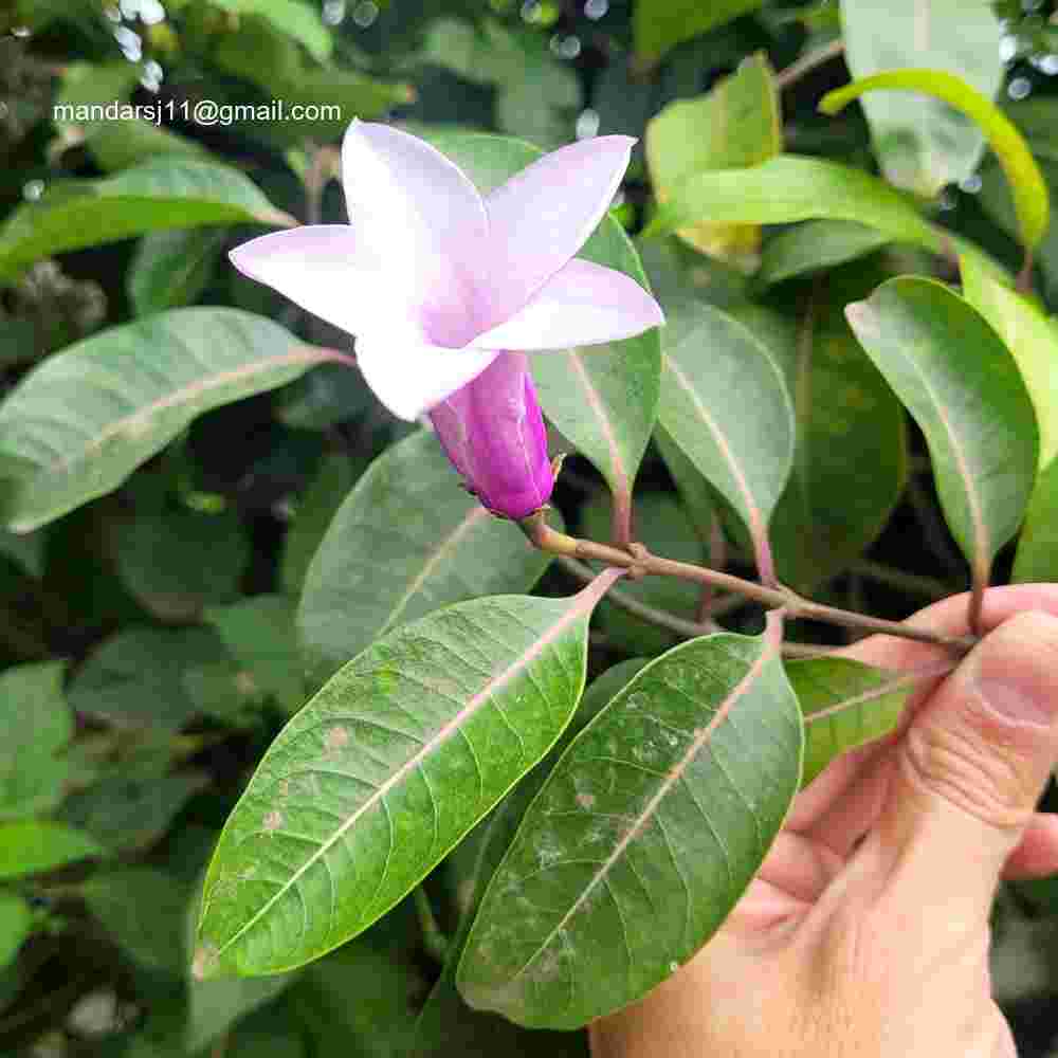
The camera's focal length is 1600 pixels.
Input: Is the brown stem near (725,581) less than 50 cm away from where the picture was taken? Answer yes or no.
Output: Yes.
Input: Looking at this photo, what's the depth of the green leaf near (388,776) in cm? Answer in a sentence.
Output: In camera coordinates, the green leaf near (388,776) has a depth of 23.2 cm.
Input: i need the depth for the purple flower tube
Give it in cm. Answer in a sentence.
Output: In this image, the depth of the purple flower tube is roughly 22.9 cm.
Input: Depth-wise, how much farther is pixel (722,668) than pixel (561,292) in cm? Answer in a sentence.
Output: Subtracting the depth of pixel (561,292) from that of pixel (722,668) gives 4.2 cm.
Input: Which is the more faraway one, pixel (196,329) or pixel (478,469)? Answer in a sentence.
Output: As for pixel (196,329) and pixel (478,469), the farther away is pixel (196,329).
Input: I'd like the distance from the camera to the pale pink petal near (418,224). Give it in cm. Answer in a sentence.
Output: The estimated depth of the pale pink petal near (418,224) from the camera is 23.7 cm.
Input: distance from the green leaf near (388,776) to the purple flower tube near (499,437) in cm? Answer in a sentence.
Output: The purple flower tube near (499,437) lies at a distance from the green leaf near (388,776) of about 5.1 cm.
